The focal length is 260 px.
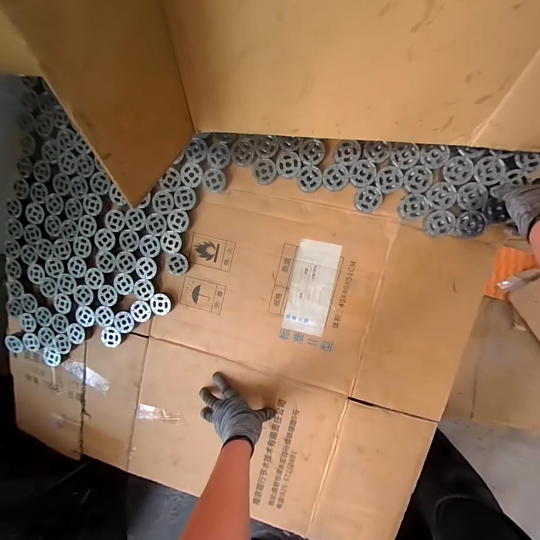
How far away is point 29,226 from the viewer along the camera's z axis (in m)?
0.64

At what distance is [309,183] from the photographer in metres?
0.54

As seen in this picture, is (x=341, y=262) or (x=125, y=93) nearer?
(x=125, y=93)

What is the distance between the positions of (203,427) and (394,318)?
1.938ft

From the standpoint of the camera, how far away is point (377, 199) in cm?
51.9

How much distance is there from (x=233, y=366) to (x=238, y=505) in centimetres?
27.4

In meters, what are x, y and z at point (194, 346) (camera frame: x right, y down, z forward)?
(-0.186, 0.189, 0.633)

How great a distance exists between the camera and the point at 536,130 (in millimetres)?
440

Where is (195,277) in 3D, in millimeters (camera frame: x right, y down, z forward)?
(-180, 19, 619)

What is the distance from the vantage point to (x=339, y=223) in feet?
1.82

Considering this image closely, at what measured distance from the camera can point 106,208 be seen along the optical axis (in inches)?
24.18

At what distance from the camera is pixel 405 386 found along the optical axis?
21.72 inches

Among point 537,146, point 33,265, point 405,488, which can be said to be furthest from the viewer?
point 33,265

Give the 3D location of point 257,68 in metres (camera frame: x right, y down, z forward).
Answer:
(-0.018, -0.301, 0.385)

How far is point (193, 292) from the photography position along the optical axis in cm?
62.5

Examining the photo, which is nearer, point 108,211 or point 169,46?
point 169,46

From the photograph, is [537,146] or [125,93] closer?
[125,93]

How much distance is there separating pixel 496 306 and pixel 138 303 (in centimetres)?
93.0

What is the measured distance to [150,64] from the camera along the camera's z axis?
33.9cm

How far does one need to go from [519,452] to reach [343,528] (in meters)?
0.78

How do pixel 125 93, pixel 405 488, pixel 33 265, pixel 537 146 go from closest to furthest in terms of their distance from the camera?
1. pixel 125 93
2. pixel 537 146
3. pixel 405 488
4. pixel 33 265

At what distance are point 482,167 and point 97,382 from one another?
40.23 inches

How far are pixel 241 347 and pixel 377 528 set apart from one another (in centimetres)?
54.1
